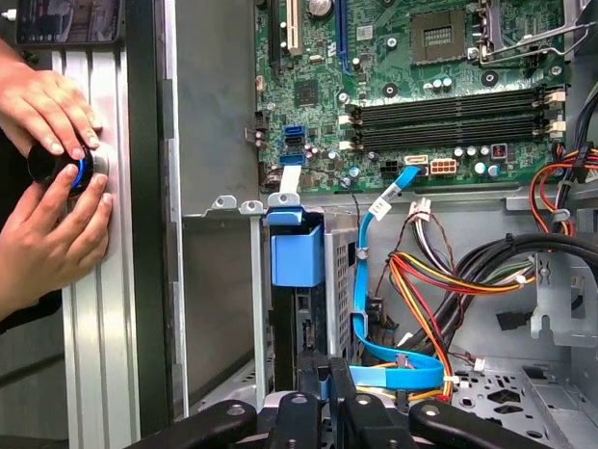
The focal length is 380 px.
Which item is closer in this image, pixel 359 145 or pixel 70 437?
pixel 359 145

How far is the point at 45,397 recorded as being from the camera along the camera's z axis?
129.8 cm

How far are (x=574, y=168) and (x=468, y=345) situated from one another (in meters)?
0.160

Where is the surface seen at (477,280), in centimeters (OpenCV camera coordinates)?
(12.5, 4.0, 26.5)

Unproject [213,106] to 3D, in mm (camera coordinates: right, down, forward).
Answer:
(-65, -89, 289)

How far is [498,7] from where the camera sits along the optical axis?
281 mm

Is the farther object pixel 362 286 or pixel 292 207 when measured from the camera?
pixel 362 286

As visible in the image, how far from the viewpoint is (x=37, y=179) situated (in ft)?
1.312

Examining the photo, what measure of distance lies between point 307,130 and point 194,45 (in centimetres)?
11.6

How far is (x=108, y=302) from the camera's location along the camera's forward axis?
1.422 ft

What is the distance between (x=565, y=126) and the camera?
278 millimetres

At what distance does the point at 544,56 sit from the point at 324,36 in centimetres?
17.3

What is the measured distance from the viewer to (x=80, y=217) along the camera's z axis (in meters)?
0.402

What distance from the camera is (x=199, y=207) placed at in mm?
271

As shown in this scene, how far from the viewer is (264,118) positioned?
13.40 inches

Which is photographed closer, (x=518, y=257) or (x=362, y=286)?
(x=362, y=286)

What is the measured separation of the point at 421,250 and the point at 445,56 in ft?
0.515

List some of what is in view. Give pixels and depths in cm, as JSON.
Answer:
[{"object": "disk", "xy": [299, 328], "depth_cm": 19.9}]
